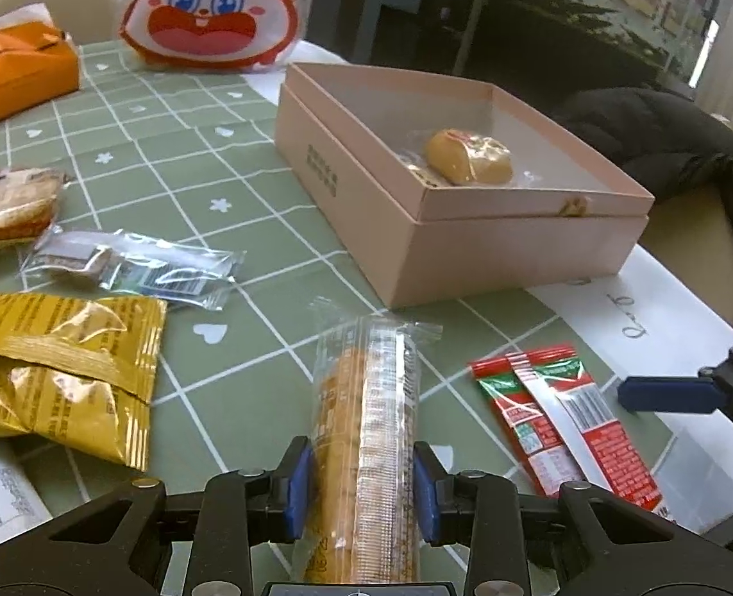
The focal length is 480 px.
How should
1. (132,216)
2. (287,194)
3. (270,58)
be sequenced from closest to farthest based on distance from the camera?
(132,216), (287,194), (270,58)

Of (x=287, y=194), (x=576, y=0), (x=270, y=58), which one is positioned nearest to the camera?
(x=287, y=194)

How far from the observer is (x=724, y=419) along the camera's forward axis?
23.0cm

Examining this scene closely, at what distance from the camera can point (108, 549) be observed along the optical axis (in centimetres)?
6.1

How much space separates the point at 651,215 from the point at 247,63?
56.5 centimetres

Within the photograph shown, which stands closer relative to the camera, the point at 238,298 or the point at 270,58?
the point at 238,298

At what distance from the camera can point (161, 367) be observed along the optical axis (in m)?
0.182

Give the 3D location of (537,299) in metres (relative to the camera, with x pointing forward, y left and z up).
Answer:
(0.271, -0.100, 0.000)

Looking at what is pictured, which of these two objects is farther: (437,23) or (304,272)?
(437,23)

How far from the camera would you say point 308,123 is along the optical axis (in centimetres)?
29.6

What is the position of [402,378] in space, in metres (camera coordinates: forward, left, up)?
(0.152, -0.012, -0.026)

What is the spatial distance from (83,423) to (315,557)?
88mm

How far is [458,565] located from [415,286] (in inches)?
5.15

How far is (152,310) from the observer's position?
193 mm

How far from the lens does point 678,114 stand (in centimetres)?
55.9

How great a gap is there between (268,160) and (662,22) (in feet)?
6.695

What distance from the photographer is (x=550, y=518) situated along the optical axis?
0.285 feet

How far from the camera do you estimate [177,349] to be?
19.1 cm

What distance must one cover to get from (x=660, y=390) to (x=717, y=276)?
1.535ft

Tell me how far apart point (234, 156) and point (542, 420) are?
0.271m

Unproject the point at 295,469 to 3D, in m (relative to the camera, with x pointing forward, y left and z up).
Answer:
(0.113, 0.018, -0.042)

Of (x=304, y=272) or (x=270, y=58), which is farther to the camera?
(x=270, y=58)

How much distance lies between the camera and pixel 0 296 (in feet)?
0.519
